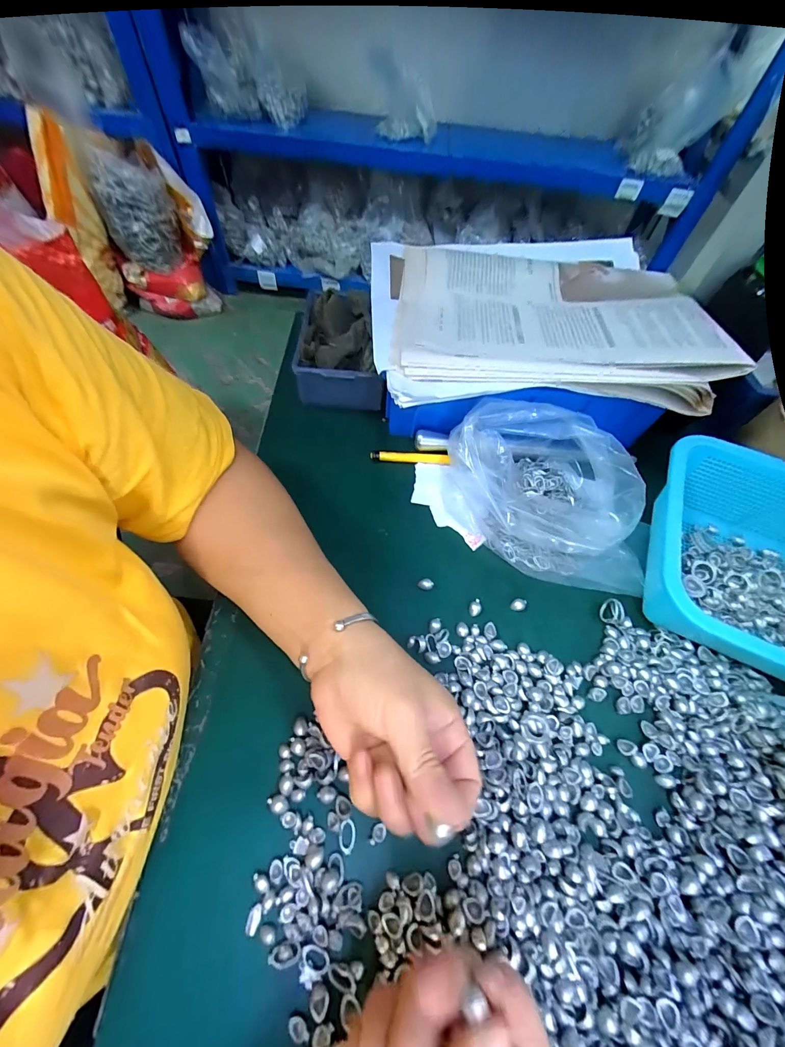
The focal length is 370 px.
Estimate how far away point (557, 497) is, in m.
0.289
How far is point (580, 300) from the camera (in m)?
0.328
